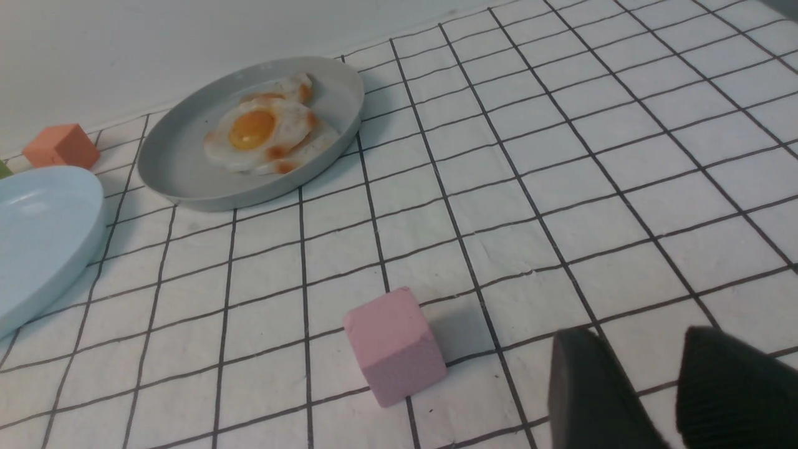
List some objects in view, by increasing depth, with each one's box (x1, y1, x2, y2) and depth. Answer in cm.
1. pink block: [344, 287, 447, 407]; 24.5 cm
2. fried egg: [250, 120, 339, 175]; 42.5 cm
3. fried egg: [203, 98, 318, 172]; 42.8 cm
4. light blue plate: [0, 167, 105, 338]; 44.1 cm
5. gray plate: [137, 57, 364, 211]; 45.5 cm
6. orange block: [23, 124, 100, 169]; 47.2 cm
7. fried egg: [240, 73, 312, 104]; 48.1 cm

